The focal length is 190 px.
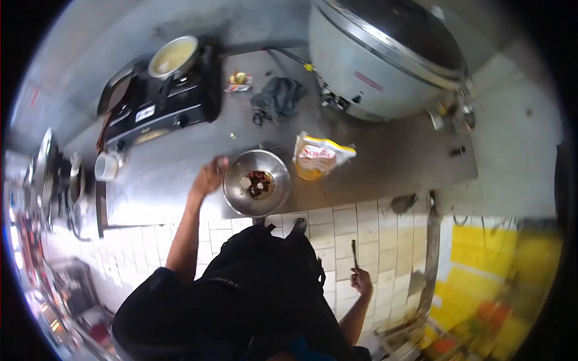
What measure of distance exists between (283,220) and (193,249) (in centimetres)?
99.6

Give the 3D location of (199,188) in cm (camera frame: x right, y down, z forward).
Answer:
(-20.6, 0.4, 41.0)

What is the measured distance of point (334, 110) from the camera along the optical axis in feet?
2.068

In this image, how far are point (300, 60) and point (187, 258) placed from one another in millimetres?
717

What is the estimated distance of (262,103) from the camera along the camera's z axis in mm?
589

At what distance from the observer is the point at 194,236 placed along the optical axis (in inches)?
15.69

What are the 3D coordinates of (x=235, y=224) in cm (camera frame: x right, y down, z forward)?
(-38.6, 29.3, 137.0)

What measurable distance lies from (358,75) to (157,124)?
0.669 m

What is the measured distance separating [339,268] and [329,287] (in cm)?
17.8

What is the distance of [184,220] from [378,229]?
1410 mm

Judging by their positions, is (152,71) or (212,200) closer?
(152,71)

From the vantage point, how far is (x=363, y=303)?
482mm

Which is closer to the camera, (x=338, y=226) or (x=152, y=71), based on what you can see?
(x=152, y=71)

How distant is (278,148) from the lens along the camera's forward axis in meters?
0.601

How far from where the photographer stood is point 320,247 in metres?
1.358

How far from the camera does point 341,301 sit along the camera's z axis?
4.182 feet

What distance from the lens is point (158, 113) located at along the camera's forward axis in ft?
1.715

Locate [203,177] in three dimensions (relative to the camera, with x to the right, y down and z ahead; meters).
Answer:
(-0.203, -0.021, 0.428)

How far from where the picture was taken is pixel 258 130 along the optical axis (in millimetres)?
613

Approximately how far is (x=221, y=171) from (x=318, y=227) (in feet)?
3.392
